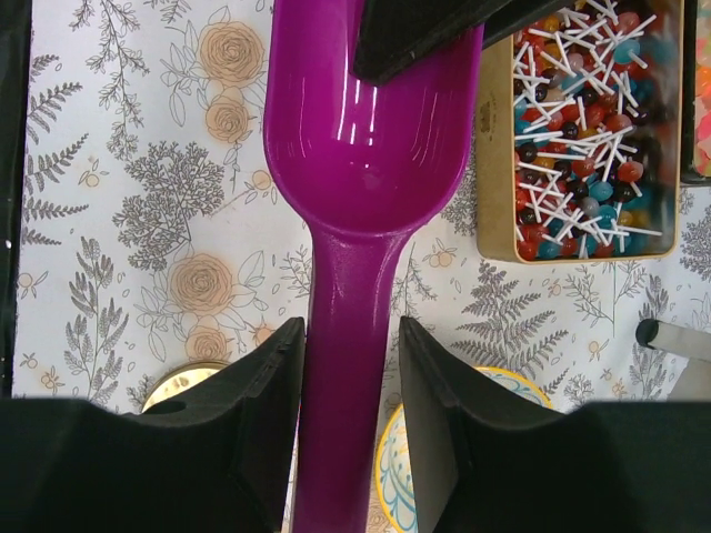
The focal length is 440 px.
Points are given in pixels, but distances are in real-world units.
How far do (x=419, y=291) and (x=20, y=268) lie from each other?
25.3cm

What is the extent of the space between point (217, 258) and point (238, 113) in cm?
9.3

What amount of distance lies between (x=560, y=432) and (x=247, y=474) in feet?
0.163

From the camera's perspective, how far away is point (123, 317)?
275 mm

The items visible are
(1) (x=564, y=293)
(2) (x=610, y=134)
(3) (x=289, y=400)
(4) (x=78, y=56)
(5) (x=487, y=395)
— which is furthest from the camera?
(1) (x=564, y=293)

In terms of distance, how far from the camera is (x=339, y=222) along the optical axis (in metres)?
0.116

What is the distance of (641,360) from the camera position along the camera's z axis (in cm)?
34.0

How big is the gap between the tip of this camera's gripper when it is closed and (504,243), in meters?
0.158

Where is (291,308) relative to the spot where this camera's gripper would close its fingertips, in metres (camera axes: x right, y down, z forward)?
(-0.042, 0.005, 0.143)

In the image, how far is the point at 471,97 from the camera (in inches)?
4.81

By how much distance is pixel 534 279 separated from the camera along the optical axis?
319 millimetres

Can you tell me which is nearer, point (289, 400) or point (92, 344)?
point (289, 400)

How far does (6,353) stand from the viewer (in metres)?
0.265

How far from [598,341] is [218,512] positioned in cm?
33.9

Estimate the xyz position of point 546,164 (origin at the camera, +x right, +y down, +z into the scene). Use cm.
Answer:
(13.0, -7.3, 29.6)

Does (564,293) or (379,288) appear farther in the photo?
(564,293)

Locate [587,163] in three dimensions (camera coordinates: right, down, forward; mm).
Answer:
(154, -72, 288)

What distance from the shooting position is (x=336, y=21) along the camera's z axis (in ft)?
0.446

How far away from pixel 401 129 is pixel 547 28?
0.217 metres

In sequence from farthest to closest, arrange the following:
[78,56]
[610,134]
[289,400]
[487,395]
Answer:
[610,134] > [78,56] > [289,400] > [487,395]

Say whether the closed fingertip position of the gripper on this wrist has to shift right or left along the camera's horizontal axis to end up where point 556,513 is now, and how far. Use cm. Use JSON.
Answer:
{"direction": "right", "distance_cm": 2.0}

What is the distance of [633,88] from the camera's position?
0.970 ft

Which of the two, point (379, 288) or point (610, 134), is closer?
point (379, 288)

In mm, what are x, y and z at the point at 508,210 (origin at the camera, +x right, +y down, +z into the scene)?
(93, -37, 265)

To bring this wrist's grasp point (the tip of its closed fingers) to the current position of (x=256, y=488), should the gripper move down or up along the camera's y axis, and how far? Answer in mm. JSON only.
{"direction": "down", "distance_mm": 19}

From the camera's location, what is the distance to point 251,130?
0.278 meters

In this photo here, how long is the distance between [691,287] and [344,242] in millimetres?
352
